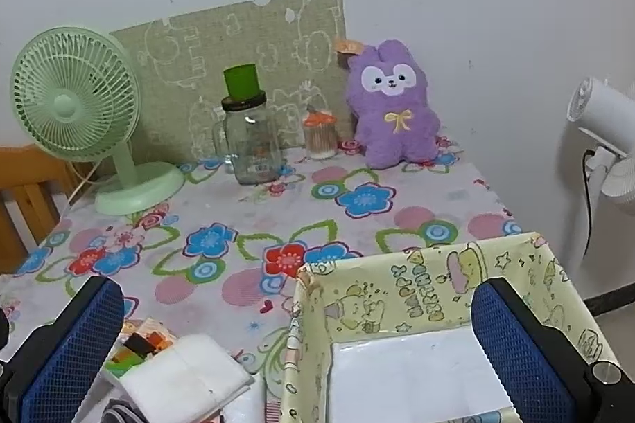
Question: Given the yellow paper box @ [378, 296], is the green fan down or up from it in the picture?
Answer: up

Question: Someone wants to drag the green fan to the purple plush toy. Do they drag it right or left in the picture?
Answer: right

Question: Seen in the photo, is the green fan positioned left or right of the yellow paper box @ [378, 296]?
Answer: left

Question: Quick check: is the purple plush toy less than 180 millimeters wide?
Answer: Yes

